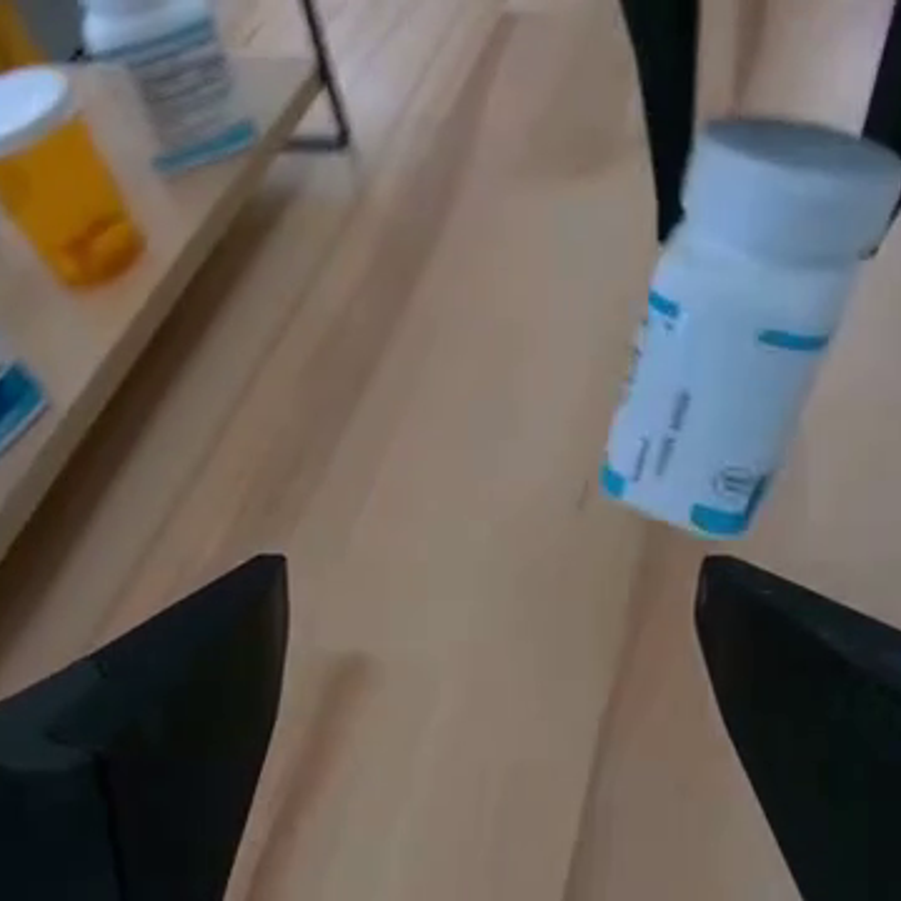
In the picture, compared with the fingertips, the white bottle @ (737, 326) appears higher.
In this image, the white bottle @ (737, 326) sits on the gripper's right.
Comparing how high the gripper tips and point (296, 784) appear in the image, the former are higher.
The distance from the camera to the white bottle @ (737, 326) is 16.2 cm.
